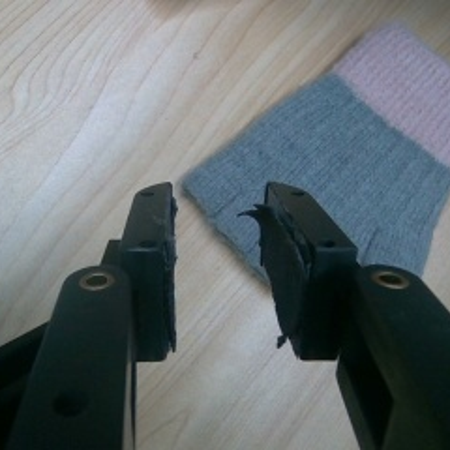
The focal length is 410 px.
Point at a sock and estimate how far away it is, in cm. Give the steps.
Position in the image: (368, 139)
Edges: (298, 91), (426, 253)
Size in the image = √((426 − 298)² + (253 − 91)²) = 206 px
Real size ≈ 10.3 cm
Distance = focal length × real size / size in the image = 410 × 10.3 / 206 = 20.5 cm
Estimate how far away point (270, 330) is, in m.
0.18
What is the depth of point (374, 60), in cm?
22.2
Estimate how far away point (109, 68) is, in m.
0.20
